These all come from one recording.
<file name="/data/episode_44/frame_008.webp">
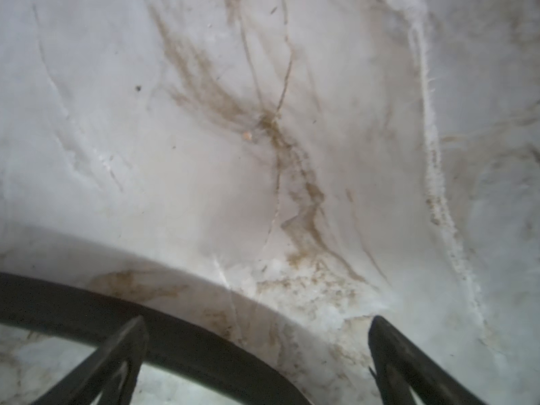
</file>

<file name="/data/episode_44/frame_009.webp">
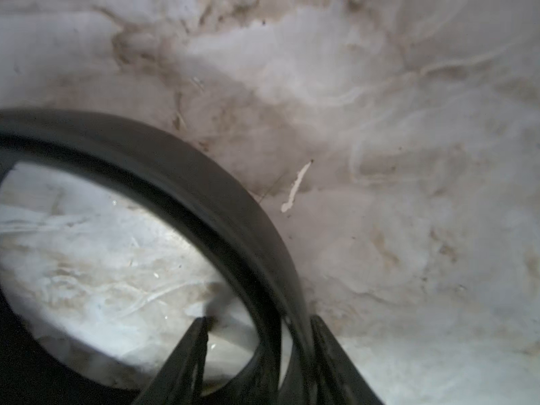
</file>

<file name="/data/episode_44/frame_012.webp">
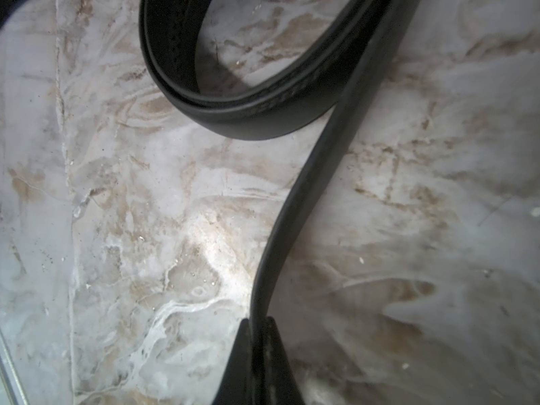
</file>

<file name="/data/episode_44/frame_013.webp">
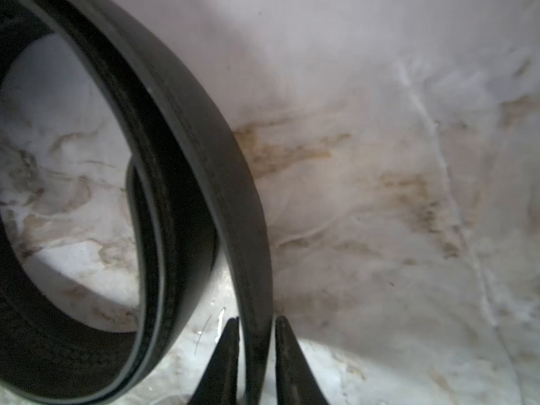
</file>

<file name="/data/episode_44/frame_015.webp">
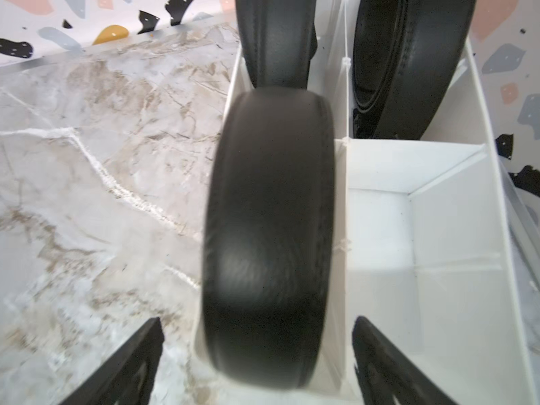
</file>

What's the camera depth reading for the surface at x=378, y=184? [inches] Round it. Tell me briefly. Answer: I'd say 8 inches.
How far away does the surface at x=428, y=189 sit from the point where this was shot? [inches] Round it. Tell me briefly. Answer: The depth is 7 inches.
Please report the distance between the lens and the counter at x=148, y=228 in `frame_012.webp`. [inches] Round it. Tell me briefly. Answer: Maybe 5 inches.
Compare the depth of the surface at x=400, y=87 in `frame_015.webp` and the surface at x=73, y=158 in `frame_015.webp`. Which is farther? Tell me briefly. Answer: Looks like the surface at x=73, y=158 in `frame_015.webp`.
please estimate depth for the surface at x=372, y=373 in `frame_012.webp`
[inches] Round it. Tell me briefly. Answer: It's roughly 4 inches from the lens.
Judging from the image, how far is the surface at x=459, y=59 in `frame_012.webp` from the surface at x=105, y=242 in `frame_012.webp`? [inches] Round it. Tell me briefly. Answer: The distance is about 8 inches.
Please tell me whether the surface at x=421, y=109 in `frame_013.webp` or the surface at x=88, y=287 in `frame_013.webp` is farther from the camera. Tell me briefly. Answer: The surface at x=88, y=287 in `frame_013.webp`.
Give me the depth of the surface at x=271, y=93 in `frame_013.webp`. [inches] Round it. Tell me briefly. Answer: Depth: 3 inches.
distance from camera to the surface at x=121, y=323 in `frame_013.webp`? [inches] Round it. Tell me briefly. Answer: It's 5 inches away.
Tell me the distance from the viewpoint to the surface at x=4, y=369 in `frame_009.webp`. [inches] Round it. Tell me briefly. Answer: Its depth is about 4 inches.
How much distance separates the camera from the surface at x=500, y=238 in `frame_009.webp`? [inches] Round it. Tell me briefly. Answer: About 3 inches from the camera.
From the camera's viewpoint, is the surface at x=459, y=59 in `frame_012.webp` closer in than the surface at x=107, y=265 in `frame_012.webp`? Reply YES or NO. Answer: YES
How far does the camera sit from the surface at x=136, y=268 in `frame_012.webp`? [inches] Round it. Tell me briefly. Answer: The depth is 5 inches.
